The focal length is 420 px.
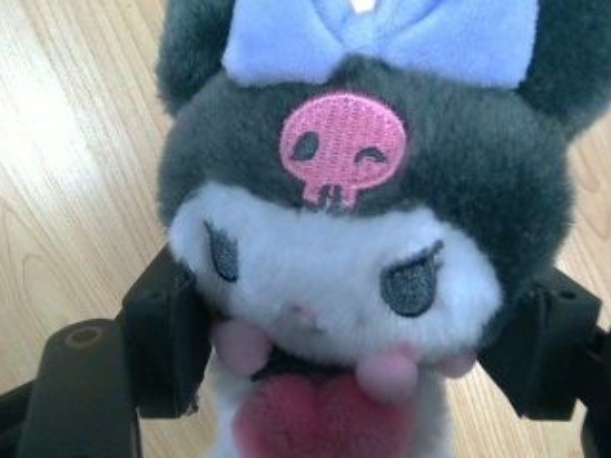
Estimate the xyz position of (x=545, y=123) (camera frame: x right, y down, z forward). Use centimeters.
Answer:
(3.4, -1.5, 5.9)

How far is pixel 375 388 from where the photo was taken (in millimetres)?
66

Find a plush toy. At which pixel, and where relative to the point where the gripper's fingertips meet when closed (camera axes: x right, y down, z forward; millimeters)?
(346, 237), offset (-1, -7, -50)

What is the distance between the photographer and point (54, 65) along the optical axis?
20.6cm

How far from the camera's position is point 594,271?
21.5 centimetres

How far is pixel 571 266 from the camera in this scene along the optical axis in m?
0.21

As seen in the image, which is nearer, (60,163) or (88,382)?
(88,382)

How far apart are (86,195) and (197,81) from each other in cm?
17.8

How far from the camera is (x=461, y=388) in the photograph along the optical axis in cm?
22.4

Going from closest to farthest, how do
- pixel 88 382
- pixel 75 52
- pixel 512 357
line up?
pixel 88 382 → pixel 512 357 → pixel 75 52

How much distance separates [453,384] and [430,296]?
18.6cm

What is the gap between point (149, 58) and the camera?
0.20 meters

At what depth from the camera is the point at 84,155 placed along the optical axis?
8.33 inches

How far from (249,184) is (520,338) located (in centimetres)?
5.6

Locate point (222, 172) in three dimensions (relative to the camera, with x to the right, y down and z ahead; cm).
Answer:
(-1.3, -0.9, 6.3)

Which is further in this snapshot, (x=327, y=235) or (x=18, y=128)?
(x=18, y=128)

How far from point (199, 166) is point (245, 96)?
13 mm

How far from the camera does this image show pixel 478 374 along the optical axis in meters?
0.22
